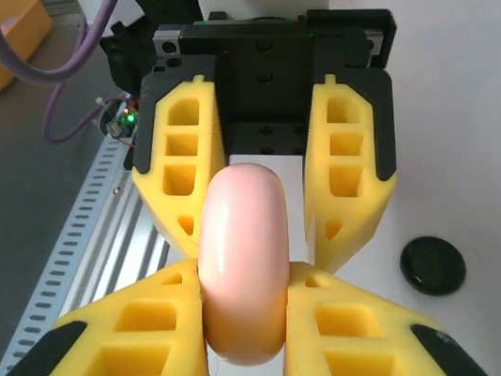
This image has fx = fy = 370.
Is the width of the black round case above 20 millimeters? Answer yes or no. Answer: Yes
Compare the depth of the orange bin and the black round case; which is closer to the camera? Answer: The black round case
